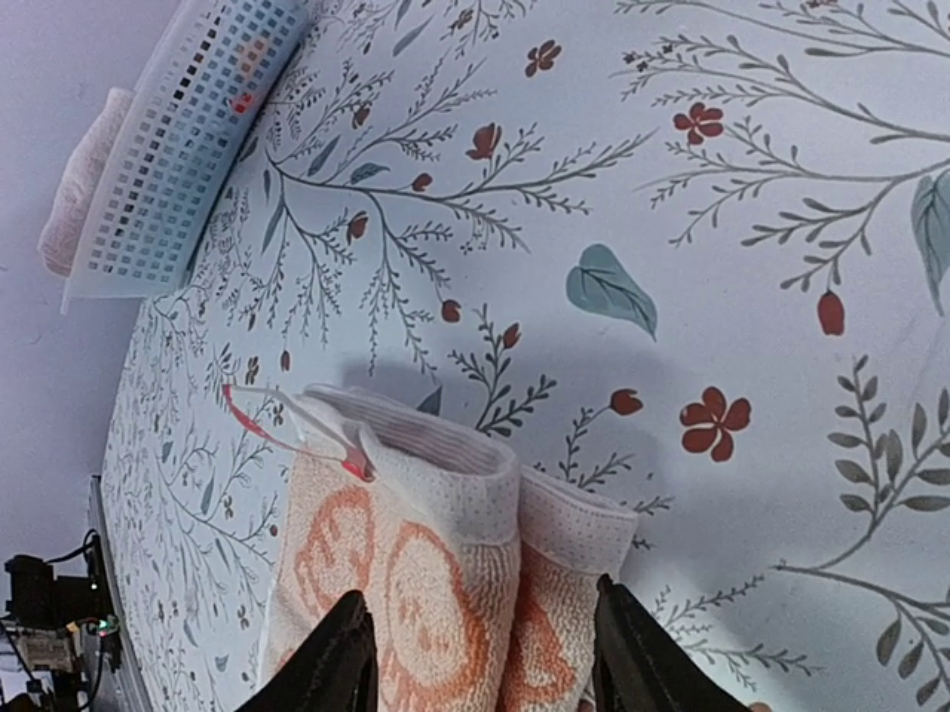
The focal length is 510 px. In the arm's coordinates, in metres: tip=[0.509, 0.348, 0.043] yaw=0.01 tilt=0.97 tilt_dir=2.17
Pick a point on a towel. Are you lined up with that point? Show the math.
Towel: at (61, 233)
Spot straight below the gripper: (505, 606)
Error right in the image ≈ -0.356 m
Error up in the image ≈ 0.214 m
Image right, in the arm's axes = (cos(yaw), sin(yaw)) = (cos(0.01), sin(0.01)) = (1.000, 0.010)
Image up, in the arm's axes = (-sin(yaw), cos(yaw)) = (-0.010, 1.000)
Move = error right · image right + error up · image up = -0.356 · (1.000, 0.010) + 0.214 · (-0.010, 1.000) = (-0.358, 0.210) m
Target = tip + move = (0.509, 0.348) + (-0.358, 0.210) = (0.151, 0.558) m
Length of the move = √((-0.358)² + 0.210²) = 0.415 m
Lined up (within 0.02 m)? 0.415 ≥ 0.02, so no
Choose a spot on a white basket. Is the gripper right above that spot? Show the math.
White basket: at (223, 52)
Spot straight below the gripper: (505, 606)
Error right in the image ≈ -0.218 m
Error up in the image ≈ 0.337 m
Image right, in the arm's axes = (cos(yaw), sin(yaw)) = (cos(0.01), sin(0.01)) = (1.000, 0.010)
Image up, in the arm's axes = (-sin(yaw), cos(yaw)) = (-0.010, 1.000)
Move = error right · image right + error up · image up = -0.218 · (1.000, 0.010) + 0.337 · (-0.010, 1.000) = (-0.221, 0.335) m
Target = tip + move = (0.509, 0.348) + (-0.221, 0.335) = (0.288, 0.683) m
Length of the move = √((-0.221)² + 0.335²) = 0.401 m
Lined up (within 0.02 m)? 0.401 ≥ 0.02, so no
